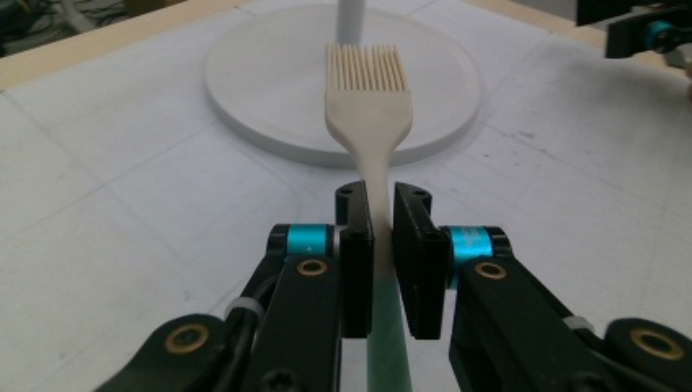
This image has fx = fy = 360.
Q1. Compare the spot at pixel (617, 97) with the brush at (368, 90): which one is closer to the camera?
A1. The closer one is the brush at (368, 90).

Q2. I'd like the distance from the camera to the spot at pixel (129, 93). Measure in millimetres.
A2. I'd say 245 millimetres.

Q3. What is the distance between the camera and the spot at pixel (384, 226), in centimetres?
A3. Estimated at 9.8 centimetres.

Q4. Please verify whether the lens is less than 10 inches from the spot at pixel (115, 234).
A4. Yes.

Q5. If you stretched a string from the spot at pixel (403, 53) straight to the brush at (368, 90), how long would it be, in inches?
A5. I get 7.1 inches.

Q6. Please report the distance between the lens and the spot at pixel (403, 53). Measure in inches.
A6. Its depth is about 11.3 inches.

